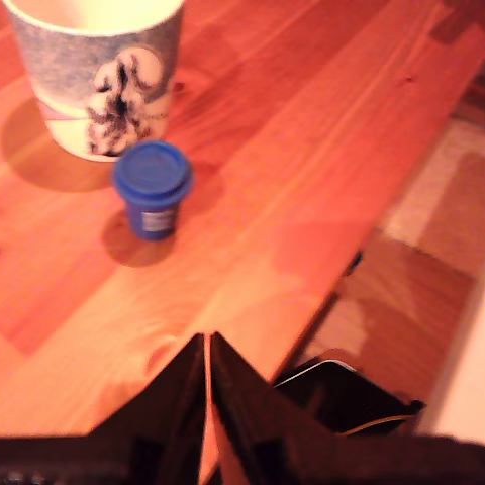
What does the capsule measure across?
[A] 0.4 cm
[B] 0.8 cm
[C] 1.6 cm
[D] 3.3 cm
D
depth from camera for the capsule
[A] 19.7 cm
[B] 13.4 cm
A
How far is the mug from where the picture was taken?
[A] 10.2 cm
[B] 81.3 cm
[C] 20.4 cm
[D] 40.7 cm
C
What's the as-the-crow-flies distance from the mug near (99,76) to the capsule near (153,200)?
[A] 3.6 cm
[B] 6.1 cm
B
